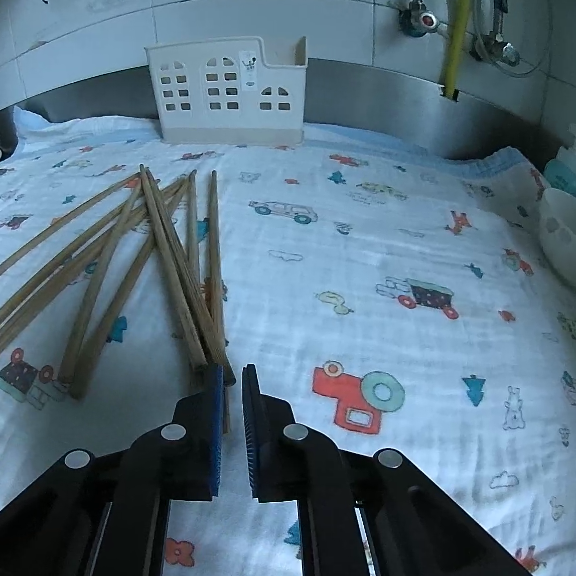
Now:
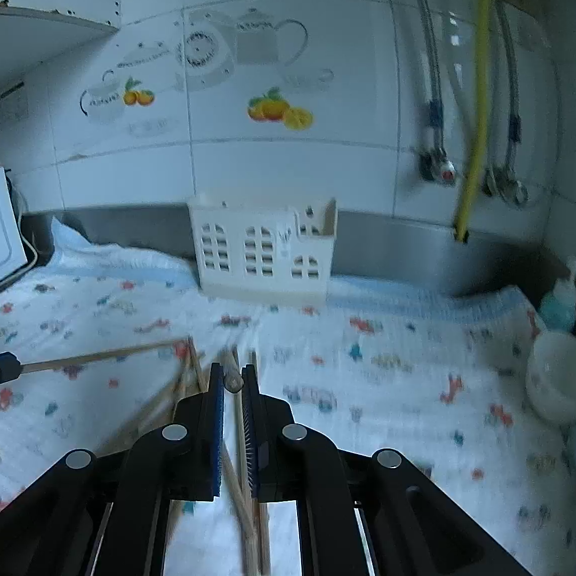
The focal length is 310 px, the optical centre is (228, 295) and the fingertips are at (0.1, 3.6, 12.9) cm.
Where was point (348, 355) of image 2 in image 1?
[329, 179]
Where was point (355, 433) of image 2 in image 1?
[344, 245]
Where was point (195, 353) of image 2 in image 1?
[148, 179]
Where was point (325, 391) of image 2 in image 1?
[302, 206]
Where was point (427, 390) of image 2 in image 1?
[428, 218]
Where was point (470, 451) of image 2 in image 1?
[493, 287]
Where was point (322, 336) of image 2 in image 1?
[298, 165]
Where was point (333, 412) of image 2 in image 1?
[314, 224]
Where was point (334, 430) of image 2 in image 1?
[316, 241]
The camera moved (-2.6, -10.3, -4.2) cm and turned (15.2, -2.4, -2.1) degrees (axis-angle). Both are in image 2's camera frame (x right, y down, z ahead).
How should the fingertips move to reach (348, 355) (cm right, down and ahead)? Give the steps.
Same point in image 1: (329, 179)
Lens distortion: too large to triangulate
Estimated depth ≈ 33.4 cm
Right of the camera ≈ 13.9 cm
Down from the camera ≈ 7.0 cm
From the fingertips = (right, down, depth) - fingertips = (13.9, 7.0, 33.4) - (0.1, 3.6, 12.9) = (13.8, 3.4, 20.5) cm
Would closing now pinch that exact spot? no
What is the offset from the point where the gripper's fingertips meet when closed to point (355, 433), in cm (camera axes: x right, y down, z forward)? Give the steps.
Same point in image 1: (344, 245)
Lens distortion: too large to triangulate
Estimated depth ≈ 24.5 cm
Right of the camera ≈ 11.6 cm
Down from the camera ≈ 12.6 cm
From the fingertips = (right, down, depth) - fingertips = (11.6, 12.6, 24.5) - (0.1, 3.6, 12.9) = (11.5, 9.0, 11.6) cm
Would closing now pinch that exact spot? no
